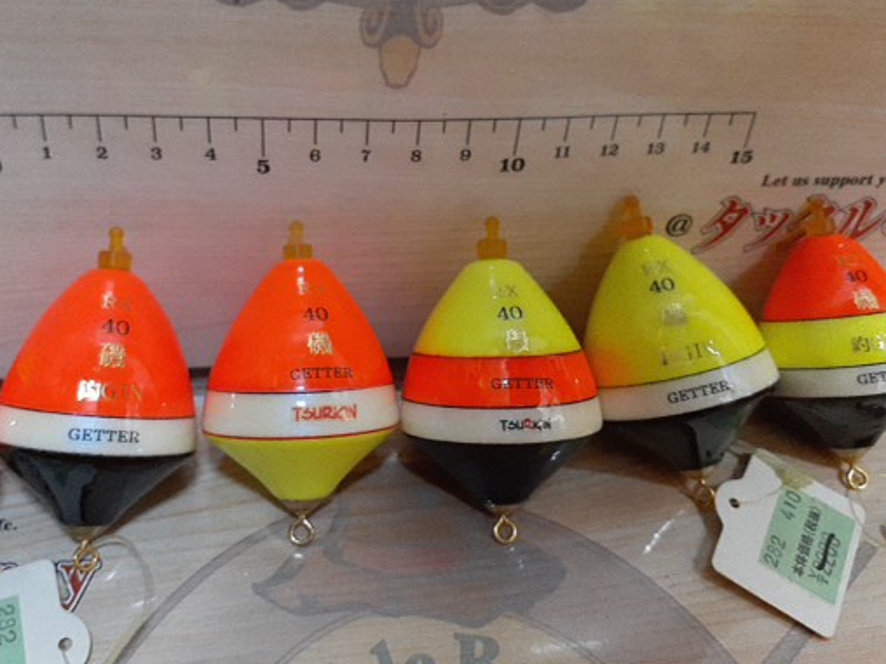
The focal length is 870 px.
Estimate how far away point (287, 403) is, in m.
0.16
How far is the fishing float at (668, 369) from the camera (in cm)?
18.1
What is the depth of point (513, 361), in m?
0.15
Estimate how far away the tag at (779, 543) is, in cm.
17.8
